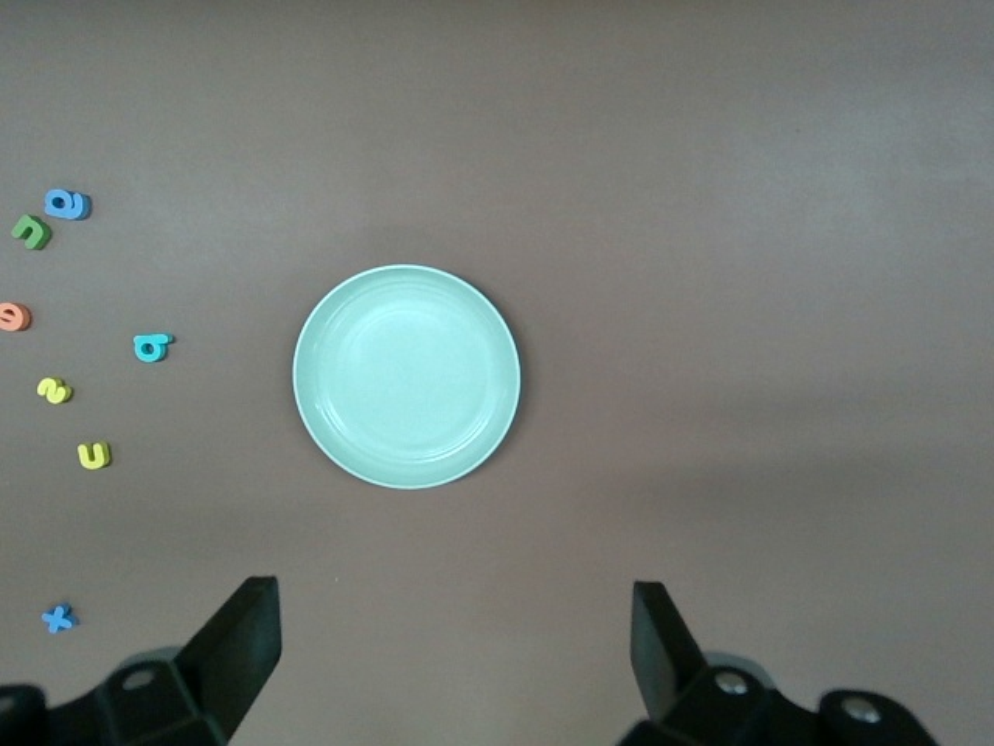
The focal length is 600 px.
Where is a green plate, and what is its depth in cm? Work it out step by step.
Location: (406, 376)
Edges: (292, 376), (521, 376)
Size in pixels = 521 - 292 = 229 px
True size ≈ 20.0 cm
Distance from the camera = focal length * true size / size in pixels = 600 * 20.0 / 229 = 52.4 cm
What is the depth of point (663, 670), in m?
0.120
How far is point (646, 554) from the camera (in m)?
0.573
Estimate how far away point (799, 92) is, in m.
0.507
